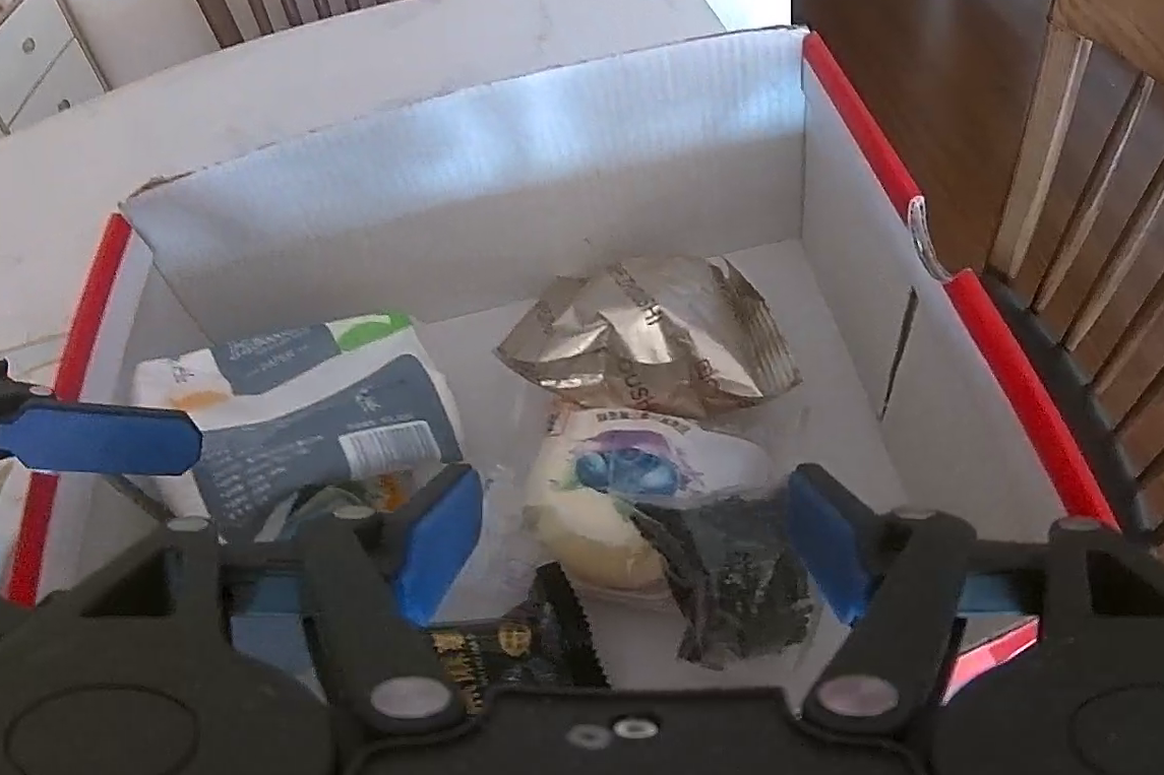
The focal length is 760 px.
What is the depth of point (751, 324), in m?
0.26
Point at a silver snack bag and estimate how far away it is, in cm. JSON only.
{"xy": [679, 335], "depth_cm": 24.7}
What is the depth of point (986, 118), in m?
1.54
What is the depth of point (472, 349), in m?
0.32
